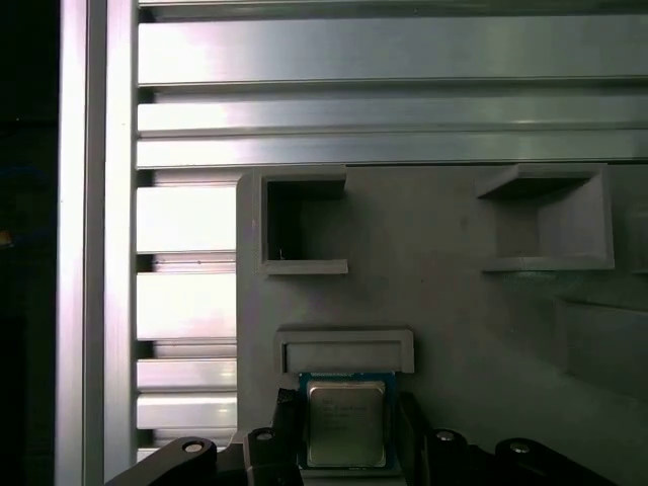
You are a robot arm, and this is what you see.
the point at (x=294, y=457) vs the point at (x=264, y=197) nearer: point at (x=294, y=457)
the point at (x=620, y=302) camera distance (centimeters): 17.7
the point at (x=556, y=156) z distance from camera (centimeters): 18.7
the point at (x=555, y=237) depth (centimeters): 16.4
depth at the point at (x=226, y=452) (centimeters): 11.1
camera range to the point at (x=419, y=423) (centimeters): 12.3
